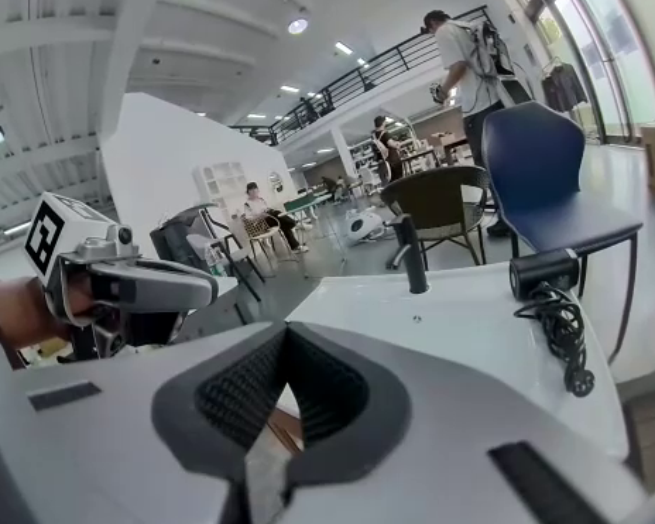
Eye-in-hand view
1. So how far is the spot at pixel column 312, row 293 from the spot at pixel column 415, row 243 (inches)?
13.6 inches
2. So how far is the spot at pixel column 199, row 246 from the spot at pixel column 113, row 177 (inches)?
61.2 inches
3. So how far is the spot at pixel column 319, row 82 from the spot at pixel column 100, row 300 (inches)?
301.4 inches
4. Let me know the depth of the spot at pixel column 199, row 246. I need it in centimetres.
169.6 centimetres
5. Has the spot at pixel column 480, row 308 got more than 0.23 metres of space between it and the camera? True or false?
true
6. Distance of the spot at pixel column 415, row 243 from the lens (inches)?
17.8 inches
